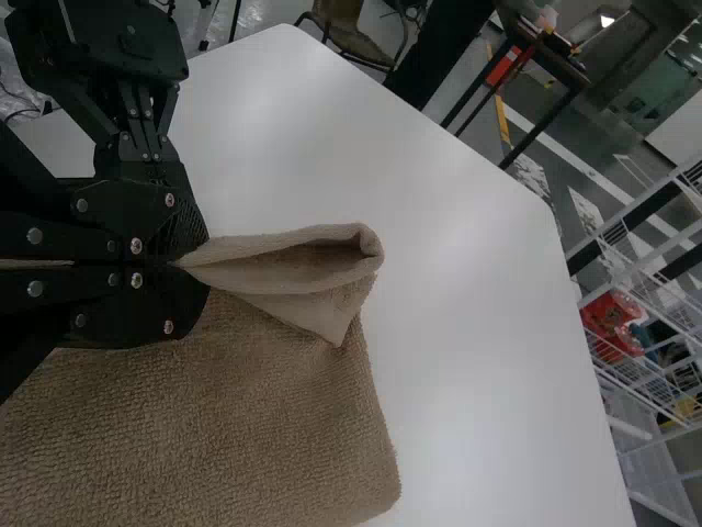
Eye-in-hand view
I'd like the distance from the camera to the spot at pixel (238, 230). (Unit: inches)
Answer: about 14.4 in
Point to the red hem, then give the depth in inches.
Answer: not in view
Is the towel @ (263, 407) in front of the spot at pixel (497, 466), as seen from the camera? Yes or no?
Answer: yes
